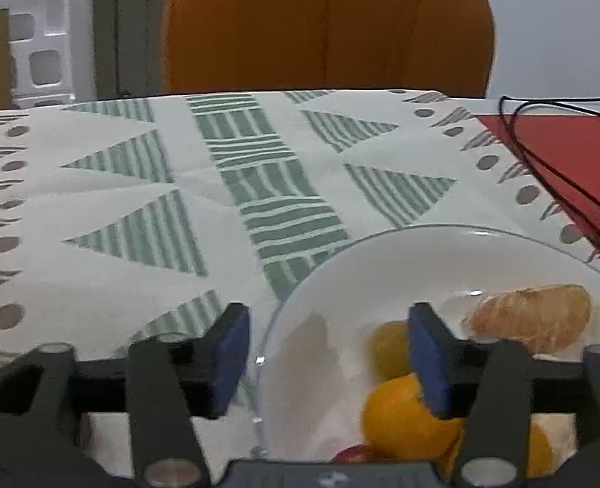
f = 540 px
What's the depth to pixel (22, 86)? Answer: 1444 mm.
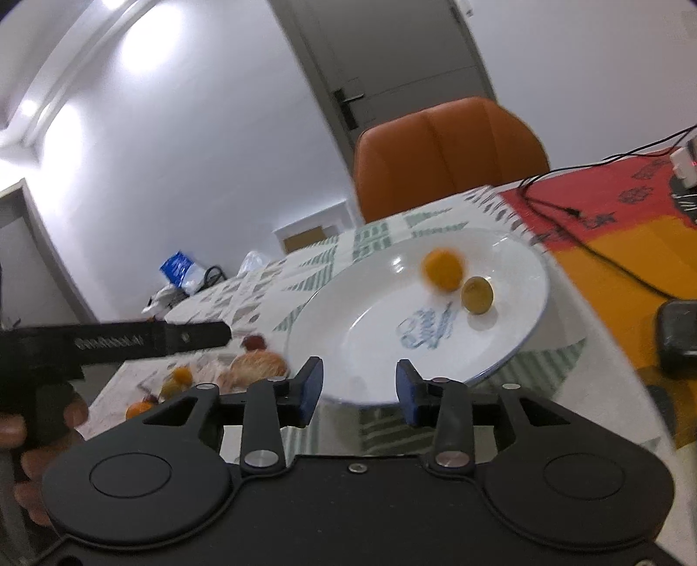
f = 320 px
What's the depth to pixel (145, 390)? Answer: 358 mm.
